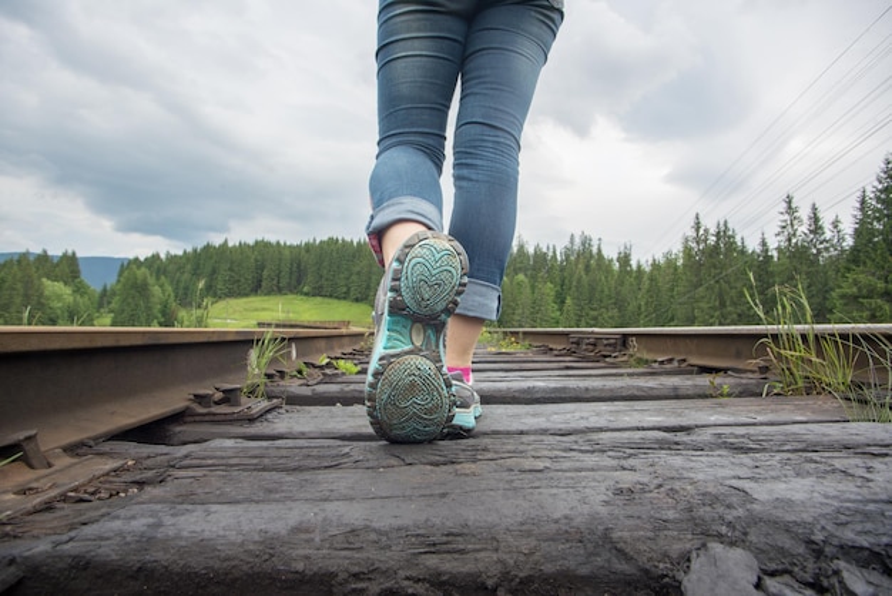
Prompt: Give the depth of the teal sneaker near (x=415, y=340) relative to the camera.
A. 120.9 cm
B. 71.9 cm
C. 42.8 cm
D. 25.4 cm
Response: B.

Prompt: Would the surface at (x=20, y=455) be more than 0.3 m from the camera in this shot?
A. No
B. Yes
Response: B.

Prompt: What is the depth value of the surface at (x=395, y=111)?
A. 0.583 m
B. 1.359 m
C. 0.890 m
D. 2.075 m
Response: C.

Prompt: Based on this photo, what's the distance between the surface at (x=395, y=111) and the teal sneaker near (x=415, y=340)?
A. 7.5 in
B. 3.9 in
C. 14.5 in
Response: C.

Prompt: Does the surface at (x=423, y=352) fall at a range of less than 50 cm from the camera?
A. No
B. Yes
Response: A.

